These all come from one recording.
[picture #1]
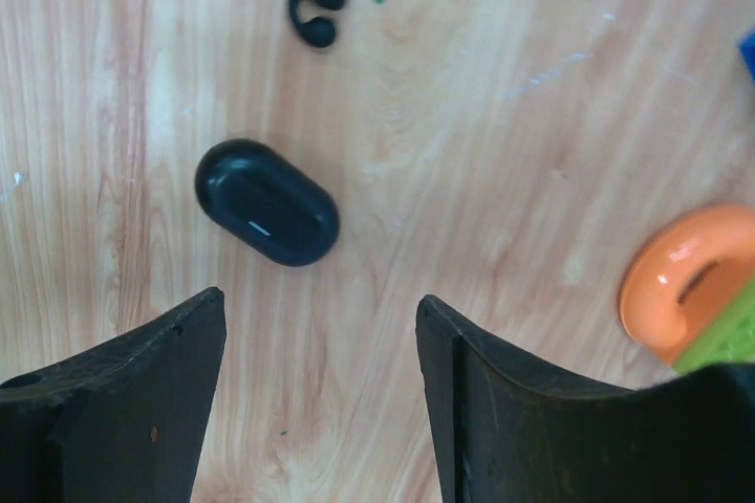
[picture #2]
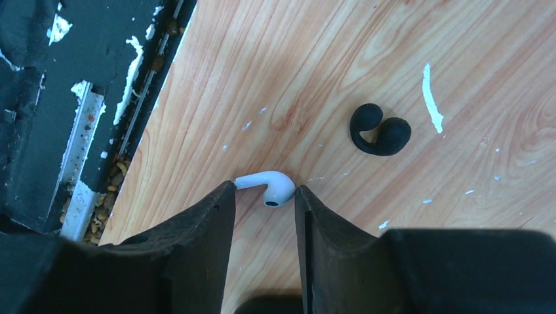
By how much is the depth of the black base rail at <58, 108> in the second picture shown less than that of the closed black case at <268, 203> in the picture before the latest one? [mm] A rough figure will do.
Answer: 44 mm.
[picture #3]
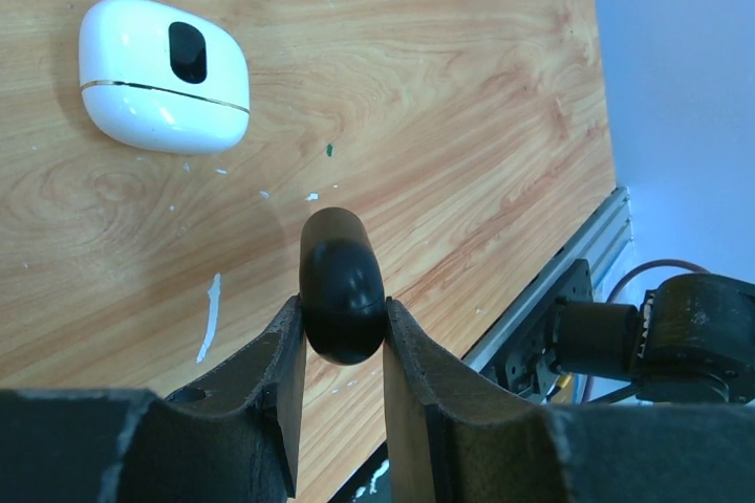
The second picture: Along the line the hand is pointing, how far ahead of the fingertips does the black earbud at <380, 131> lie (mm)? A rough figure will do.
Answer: 9 mm.
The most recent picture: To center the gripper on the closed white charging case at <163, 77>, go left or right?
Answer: Left.
